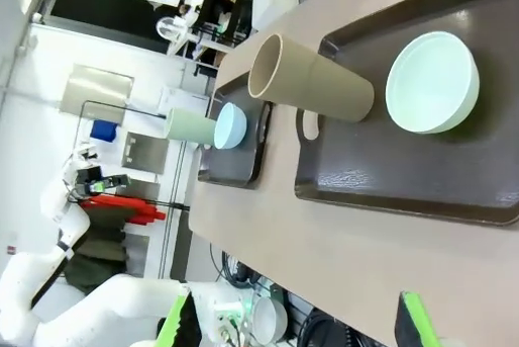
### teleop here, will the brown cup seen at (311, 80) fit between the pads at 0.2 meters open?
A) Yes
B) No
A) Yes

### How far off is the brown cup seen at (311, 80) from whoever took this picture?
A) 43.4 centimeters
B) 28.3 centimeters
A) 43.4 centimeters

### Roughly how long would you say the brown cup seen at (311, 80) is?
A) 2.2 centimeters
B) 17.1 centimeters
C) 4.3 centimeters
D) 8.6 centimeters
B) 17.1 centimeters

